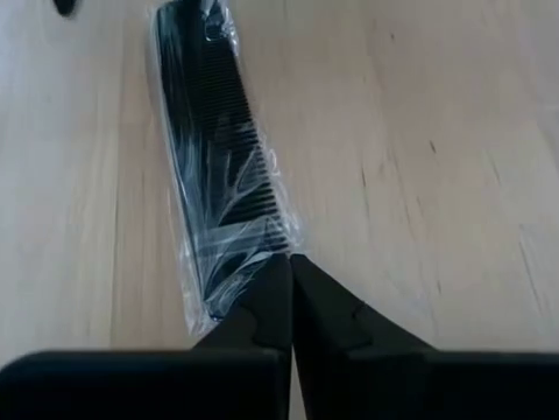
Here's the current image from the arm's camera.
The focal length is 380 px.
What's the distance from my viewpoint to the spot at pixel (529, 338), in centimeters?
About 9.4 cm from the camera.

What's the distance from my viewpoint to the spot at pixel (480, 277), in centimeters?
About 9.8 cm from the camera.

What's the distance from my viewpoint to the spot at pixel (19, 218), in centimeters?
About 11.1 cm from the camera.

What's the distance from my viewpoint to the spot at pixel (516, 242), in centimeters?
About 10.0 cm from the camera.

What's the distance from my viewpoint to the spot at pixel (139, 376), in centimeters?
About 3.3 cm from the camera.

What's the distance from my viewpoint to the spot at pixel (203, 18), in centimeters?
About 12.8 cm from the camera.

